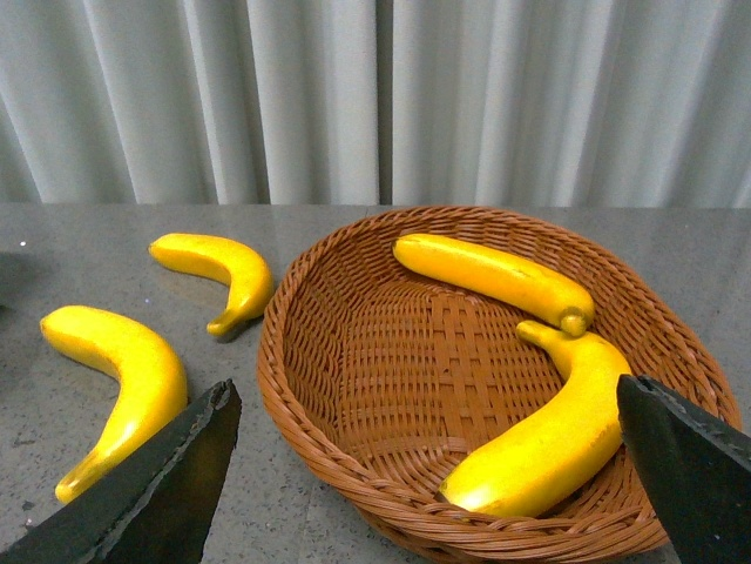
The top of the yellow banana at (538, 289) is 2.1 inches above the tabletop.
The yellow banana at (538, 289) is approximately 1.5 inches in width.
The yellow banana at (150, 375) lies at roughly 11.6 inches from the camera.
